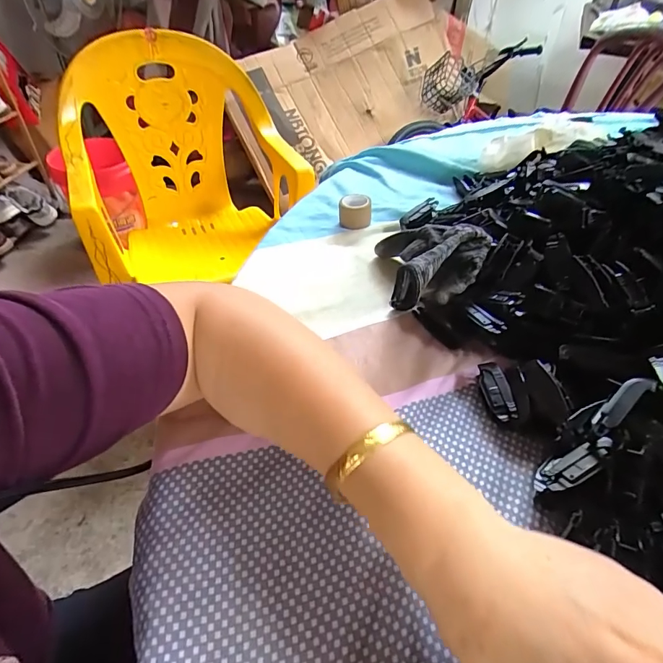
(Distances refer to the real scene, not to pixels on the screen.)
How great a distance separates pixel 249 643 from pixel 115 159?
1.760 metres

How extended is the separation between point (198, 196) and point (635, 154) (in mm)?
1275

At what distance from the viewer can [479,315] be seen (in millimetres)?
325

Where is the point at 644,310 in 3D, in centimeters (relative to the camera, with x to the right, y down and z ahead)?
(21.1, -1.4, 28.6)

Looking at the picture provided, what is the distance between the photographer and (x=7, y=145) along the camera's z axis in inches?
82.91

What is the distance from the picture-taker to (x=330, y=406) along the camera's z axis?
0.226 m

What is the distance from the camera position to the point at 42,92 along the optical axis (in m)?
2.123

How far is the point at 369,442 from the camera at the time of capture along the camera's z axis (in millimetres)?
204

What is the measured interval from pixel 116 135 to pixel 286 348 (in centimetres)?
136.9

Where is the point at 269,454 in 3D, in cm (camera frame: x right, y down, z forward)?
(-4.0, 7.8, 27.1)

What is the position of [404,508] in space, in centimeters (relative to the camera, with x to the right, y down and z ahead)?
(3.2, 7.8, 18.8)

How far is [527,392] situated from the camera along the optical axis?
28.9 centimetres

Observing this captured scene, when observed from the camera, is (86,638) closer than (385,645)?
No

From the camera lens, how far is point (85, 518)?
101.6cm

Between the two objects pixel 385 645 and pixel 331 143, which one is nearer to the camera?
pixel 385 645

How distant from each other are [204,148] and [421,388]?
128.9 centimetres

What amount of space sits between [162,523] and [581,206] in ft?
1.225

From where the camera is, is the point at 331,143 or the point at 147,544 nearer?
the point at 147,544

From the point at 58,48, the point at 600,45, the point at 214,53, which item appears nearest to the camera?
the point at 214,53

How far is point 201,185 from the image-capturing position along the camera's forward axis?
54.14 inches

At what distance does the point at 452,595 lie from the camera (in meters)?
0.169

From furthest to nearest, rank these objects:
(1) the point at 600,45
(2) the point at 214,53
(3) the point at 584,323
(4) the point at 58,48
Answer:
(4) the point at 58,48 > (1) the point at 600,45 > (2) the point at 214,53 > (3) the point at 584,323

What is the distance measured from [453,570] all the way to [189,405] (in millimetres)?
195
